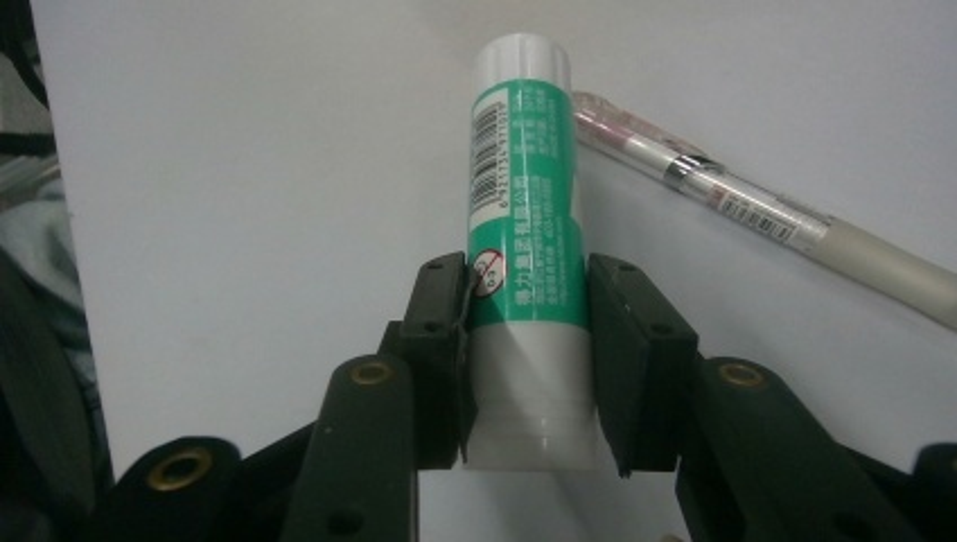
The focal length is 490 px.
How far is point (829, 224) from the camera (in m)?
0.13
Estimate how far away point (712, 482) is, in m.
0.07
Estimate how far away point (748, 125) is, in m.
0.15
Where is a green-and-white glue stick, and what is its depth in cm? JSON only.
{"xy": [524, 242], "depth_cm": 9.7}
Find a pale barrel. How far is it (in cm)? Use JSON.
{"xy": [745, 213], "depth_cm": 13.5}
